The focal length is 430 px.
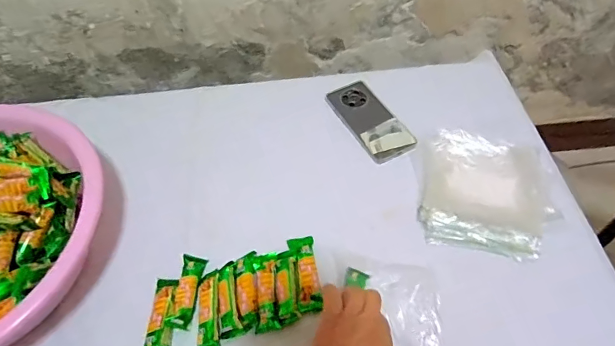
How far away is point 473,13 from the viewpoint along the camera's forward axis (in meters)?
0.85

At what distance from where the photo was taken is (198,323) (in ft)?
1.61

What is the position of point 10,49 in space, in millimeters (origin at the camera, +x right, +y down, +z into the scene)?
(-547, -228, 805)

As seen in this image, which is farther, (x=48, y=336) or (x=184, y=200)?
(x=184, y=200)

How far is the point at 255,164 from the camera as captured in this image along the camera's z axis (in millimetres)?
656

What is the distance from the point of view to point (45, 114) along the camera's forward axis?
56.5cm

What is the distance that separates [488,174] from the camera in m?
0.60

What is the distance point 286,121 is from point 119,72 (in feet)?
1.38

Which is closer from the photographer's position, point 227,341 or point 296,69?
point 227,341

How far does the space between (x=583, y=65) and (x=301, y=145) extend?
0.76 m

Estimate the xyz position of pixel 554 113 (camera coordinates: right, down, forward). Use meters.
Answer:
(0.649, -0.158, 1.105)

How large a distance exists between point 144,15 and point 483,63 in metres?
0.61

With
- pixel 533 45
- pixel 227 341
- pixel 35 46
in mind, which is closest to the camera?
pixel 227 341

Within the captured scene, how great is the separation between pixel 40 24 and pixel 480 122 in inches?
29.99

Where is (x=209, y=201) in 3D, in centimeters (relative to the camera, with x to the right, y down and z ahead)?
(-13.9, 4.0, 61.5)

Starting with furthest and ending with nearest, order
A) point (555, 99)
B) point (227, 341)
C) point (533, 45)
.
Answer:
point (555, 99), point (533, 45), point (227, 341)

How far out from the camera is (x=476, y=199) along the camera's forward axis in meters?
0.58

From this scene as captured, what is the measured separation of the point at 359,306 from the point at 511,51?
75.2 centimetres

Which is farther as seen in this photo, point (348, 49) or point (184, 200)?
point (348, 49)

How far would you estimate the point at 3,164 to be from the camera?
20.03 inches

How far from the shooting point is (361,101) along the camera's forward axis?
0.70 meters

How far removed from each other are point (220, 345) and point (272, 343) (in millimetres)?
58

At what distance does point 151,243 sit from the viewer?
56.1 centimetres
